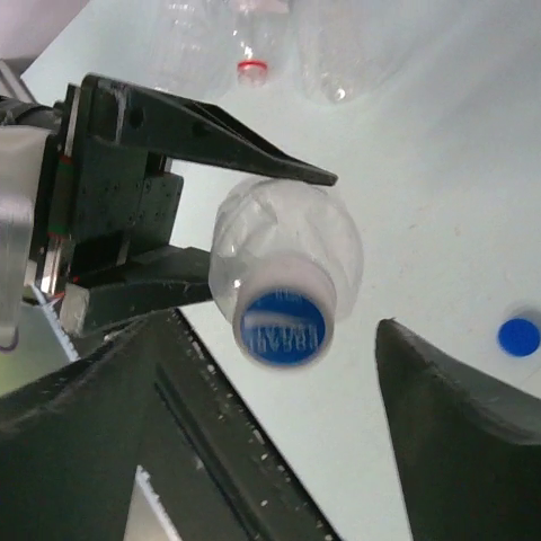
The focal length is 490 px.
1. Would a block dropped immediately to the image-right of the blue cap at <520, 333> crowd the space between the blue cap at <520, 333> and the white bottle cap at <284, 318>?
no
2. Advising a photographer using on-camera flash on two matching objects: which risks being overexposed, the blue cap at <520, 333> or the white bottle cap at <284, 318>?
the white bottle cap
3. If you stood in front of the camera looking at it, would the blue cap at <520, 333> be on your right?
no
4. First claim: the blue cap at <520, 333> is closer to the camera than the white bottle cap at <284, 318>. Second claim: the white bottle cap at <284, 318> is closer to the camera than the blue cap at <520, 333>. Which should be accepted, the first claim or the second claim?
the second claim
